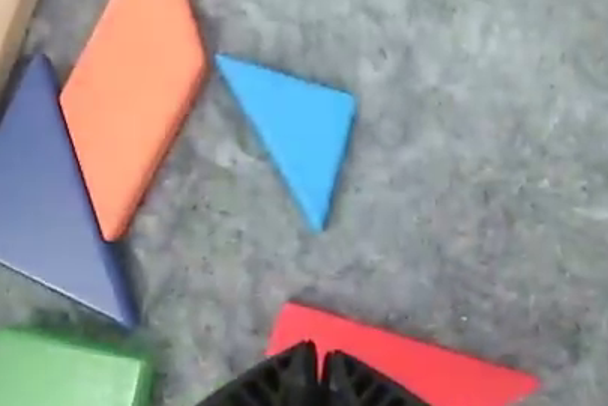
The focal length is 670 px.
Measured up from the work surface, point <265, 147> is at 0.000 m.
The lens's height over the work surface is 0.172 m.
